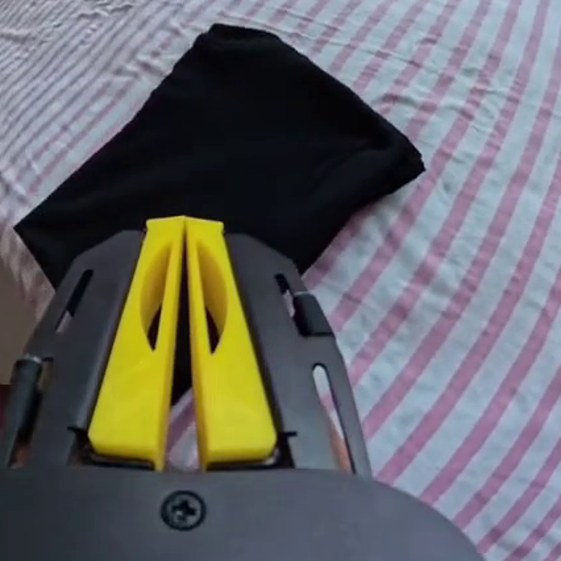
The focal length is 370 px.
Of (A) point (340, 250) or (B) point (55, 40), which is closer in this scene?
(A) point (340, 250)

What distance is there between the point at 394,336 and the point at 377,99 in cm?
30.1

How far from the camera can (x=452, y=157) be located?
0.428 meters

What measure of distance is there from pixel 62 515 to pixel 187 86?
1.783 feet

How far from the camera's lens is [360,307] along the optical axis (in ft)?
1.335

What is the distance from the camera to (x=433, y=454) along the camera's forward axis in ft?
1.157

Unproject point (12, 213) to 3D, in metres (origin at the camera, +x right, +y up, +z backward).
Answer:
(-0.431, 0.100, -0.484)

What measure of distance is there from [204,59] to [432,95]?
0.330m

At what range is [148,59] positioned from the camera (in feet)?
1.744

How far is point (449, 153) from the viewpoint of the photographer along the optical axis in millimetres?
429

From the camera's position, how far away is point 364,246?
421 millimetres

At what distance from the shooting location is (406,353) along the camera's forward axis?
390mm

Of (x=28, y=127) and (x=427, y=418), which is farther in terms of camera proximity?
(x=28, y=127)

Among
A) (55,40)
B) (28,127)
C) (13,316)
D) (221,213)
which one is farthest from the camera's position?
(13,316)

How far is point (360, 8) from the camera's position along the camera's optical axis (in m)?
0.505

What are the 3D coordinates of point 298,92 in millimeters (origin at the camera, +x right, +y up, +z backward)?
(32, 236, -438)

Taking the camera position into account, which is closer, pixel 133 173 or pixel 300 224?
pixel 300 224

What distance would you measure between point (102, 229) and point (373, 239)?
33.8cm

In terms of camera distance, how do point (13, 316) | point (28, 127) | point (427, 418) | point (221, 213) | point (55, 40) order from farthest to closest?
point (13, 316)
point (55, 40)
point (28, 127)
point (221, 213)
point (427, 418)

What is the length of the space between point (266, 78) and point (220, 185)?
0.541 feet

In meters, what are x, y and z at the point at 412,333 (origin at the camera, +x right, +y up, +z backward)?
(0.143, -0.058, -0.394)

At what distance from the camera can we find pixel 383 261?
1.359ft

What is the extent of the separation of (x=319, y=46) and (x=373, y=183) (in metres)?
0.266
